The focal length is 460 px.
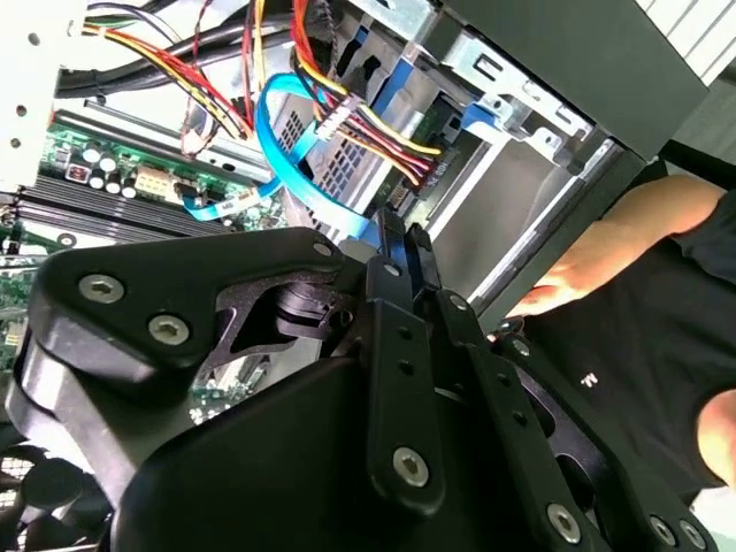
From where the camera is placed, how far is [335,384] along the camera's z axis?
0.271 ft

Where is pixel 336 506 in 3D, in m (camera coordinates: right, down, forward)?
(-0.004, 0.032, 0.063)

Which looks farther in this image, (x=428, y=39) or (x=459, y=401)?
(x=428, y=39)

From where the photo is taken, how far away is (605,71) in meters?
0.165

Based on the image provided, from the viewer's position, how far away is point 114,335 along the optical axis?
0.213 feet

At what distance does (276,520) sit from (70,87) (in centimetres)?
22.3

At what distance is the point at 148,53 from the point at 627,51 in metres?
0.194

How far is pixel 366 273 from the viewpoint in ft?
0.400

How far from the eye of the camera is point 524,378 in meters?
0.113

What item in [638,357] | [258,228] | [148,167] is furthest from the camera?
[638,357]

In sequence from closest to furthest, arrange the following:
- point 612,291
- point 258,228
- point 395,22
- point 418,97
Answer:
point 395,22 < point 418,97 < point 258,228 < point 612,291

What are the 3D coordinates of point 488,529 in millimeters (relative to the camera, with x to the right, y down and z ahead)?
(19, 39, 69)

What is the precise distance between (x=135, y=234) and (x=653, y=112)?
30.6cm

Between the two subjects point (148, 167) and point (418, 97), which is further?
point (148, 167)

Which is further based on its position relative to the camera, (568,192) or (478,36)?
(568,192)

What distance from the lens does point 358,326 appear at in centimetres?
10.1

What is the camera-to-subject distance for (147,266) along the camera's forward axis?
79 millimetres

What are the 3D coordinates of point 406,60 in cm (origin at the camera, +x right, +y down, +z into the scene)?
(1.7, -9.3, 19.8)

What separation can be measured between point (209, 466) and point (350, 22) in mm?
252

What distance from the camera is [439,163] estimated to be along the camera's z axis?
178 millimetres

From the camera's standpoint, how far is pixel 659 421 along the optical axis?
2.099 feet

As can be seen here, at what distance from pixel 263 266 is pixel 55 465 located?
32.9 cm

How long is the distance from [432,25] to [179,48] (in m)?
0.137
